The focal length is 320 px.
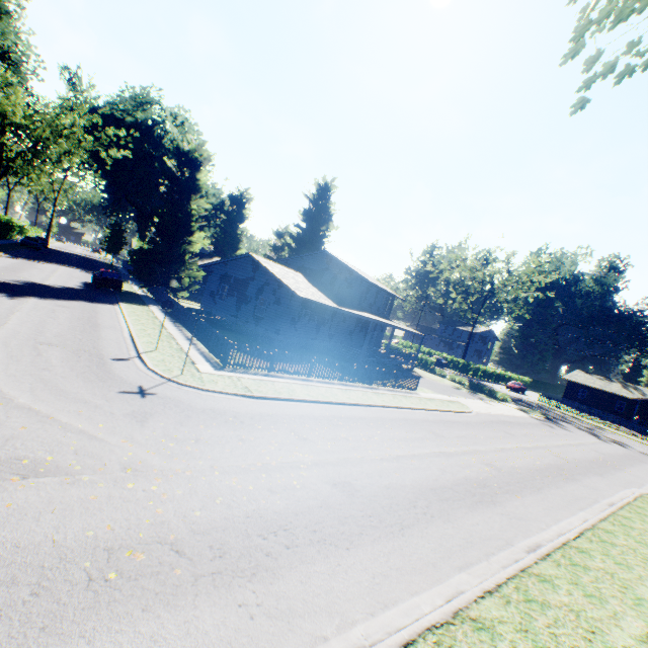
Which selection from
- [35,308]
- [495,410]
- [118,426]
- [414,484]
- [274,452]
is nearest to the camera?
[118,426]

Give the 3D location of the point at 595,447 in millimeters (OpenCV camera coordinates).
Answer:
(20387, 9225, 24297)

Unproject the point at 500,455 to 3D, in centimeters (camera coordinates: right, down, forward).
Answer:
(808, 600, 1482)

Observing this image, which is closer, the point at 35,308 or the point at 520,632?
the point at 520,632

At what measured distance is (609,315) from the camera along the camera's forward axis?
237 ft

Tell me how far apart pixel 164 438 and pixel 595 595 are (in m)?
9.84

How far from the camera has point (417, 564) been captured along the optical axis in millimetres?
6129

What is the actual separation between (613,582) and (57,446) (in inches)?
481

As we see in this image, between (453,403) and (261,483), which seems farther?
(453,403)

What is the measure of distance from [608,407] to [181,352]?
65.5m

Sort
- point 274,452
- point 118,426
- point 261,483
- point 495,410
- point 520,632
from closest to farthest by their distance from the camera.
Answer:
1. point 520,632
2. point 261,483
3. point 118,426
4. point 274,452
5. point 495,410

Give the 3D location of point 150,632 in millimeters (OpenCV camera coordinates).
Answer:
(-1989, 3531, 3711)

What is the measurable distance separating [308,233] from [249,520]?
52.4m

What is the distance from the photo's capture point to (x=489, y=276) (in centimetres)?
5281

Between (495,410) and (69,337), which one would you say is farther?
(495,410)

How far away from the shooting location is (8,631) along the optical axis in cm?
334

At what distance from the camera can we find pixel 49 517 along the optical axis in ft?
15.6

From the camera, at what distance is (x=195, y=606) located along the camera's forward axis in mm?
4137

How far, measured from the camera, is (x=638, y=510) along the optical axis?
41.3 feet

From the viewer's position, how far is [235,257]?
28078 millimetres

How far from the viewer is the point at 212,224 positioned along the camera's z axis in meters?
59.1

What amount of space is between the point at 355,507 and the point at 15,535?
5.85 metres

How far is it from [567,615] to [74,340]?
16524mm
